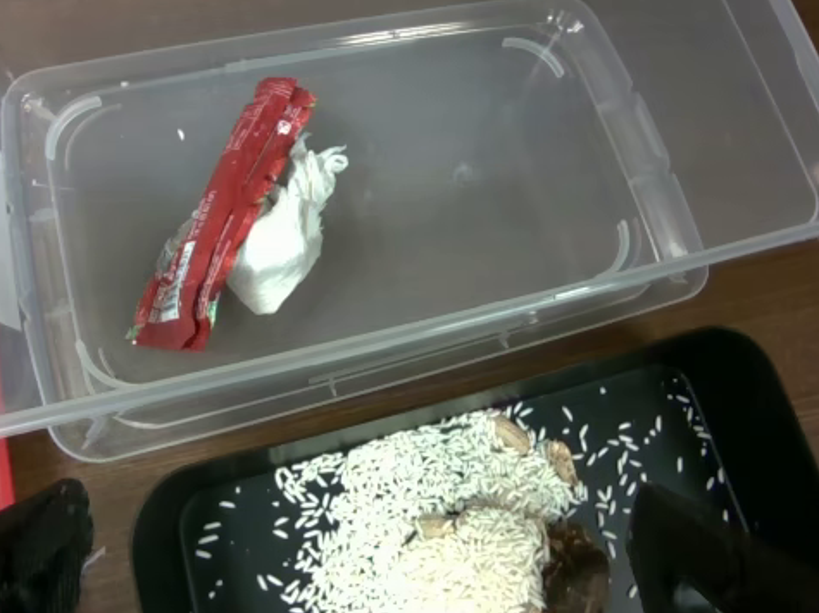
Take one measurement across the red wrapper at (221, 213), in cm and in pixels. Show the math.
Real size ≈ 12.9 cm
Edge pixels: (161, 347), (283, 79)
Size in pixels = √((283 - 161)² + (347 - 79)²) = 294 px
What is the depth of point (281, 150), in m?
0.24
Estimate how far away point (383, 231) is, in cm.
27.5
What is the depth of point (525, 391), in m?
0.25
